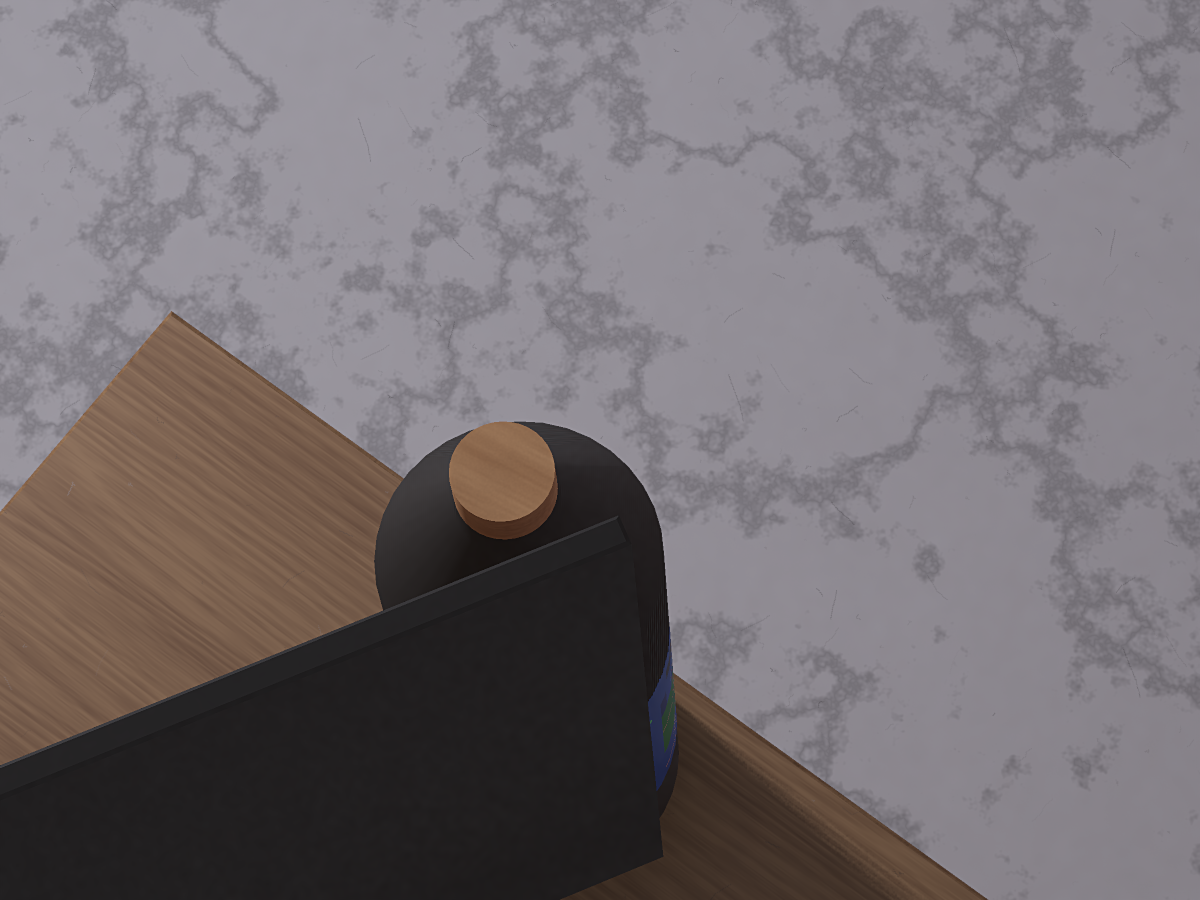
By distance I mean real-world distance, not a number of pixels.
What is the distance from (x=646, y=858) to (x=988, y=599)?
112.0cm

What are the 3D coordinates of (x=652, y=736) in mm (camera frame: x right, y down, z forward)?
(17, 95, 1184)

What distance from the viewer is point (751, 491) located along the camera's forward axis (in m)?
2.262

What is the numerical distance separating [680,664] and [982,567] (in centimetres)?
20.0

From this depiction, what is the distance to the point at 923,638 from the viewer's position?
2.225 meters

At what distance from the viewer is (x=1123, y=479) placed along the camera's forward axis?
2255 millimetres

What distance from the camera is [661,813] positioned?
1287 millimetres

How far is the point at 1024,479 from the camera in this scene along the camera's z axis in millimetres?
2258

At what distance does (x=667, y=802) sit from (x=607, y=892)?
0.039 meters

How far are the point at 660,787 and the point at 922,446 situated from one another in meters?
1.038

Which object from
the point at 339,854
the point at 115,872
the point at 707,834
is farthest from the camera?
the point at 707,834

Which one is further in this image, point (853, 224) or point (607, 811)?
point (853, 224)

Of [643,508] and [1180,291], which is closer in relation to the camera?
[643,508]

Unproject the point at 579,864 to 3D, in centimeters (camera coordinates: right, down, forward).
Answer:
(-0.6, 12.9, 110.7)

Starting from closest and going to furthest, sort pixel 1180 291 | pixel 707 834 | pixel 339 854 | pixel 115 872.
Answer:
pixel 115 872 < pixel 339 854 < pixel 707 834 < pixel 1180 291

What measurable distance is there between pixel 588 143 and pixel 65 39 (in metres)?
0.361

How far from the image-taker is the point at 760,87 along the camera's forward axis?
2358mm

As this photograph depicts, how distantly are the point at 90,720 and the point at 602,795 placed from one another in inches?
12.87

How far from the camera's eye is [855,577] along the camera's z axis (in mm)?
2240

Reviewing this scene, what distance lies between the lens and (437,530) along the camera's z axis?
103.9 cm

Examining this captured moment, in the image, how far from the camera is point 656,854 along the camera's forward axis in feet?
3.728

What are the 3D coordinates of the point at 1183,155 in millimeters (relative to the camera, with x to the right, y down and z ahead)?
(381, -192, 2329)
